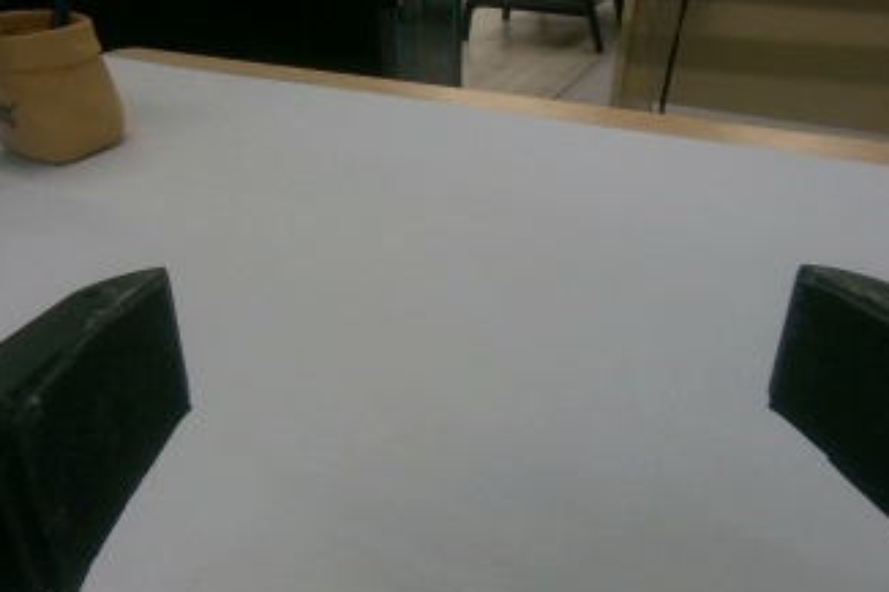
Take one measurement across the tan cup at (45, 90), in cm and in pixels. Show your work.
True size ≈ 10.5 cm
Opposite edges: (16, 12), (71, 160)
Size in pixels = √((71 - 16)² + (160 - 12)²) = 158 px
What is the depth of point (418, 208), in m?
0.32
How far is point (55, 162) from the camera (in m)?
0.38
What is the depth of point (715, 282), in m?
0.26
